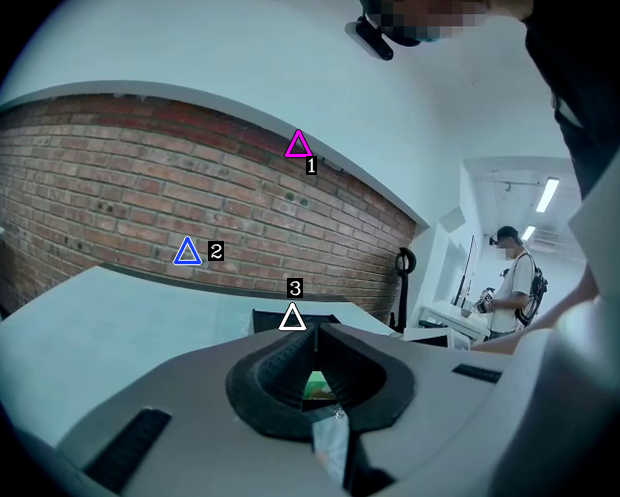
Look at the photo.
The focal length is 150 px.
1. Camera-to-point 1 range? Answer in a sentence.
Relative to the camera, point 1 sits at a depth of 562 mm.
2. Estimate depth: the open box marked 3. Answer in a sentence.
The open box marked 3 sits 383 mm from the camera.
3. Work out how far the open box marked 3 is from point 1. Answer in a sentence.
The segment joining the open box marked 3 and point 1 has a length of 642 mm.
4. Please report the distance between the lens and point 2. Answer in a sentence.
Point 2 sits 490 mm from the camera.
